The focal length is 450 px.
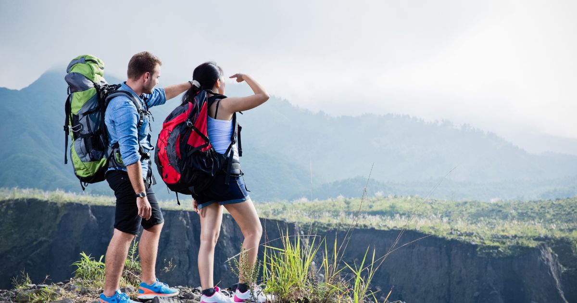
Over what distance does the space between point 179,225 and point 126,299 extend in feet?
71.6

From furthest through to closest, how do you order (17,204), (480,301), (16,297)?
(17,204) → (480,301) → (16,297)

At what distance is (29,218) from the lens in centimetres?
2944

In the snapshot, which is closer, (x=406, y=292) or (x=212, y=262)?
(x=212, y=262)

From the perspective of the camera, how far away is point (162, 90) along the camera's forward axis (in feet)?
13.8

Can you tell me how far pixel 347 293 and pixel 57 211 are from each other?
96.3 feet

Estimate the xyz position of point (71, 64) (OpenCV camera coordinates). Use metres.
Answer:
(-1.72, -0.69, 3.59)

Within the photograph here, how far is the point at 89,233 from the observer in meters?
27.0

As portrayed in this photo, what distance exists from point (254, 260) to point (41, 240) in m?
29.2

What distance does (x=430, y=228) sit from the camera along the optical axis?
2378 cm

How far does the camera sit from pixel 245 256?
10.5ft

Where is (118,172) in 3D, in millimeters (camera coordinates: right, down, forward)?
(-1299, 163, 3451)

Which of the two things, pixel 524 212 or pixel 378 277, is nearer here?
pixel 378 277

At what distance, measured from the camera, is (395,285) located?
22.4 metres

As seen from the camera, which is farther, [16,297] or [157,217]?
[16,297]

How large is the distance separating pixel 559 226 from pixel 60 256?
31.2 metres

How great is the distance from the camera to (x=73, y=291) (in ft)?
15.3

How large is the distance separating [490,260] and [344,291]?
20722 millimetres

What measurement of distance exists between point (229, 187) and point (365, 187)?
102cm

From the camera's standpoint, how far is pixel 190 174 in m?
3.23

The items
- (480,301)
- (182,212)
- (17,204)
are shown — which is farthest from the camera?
(17,204)

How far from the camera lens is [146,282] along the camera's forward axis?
3928 mm

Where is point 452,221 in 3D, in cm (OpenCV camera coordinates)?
(1199, 511, 3306)
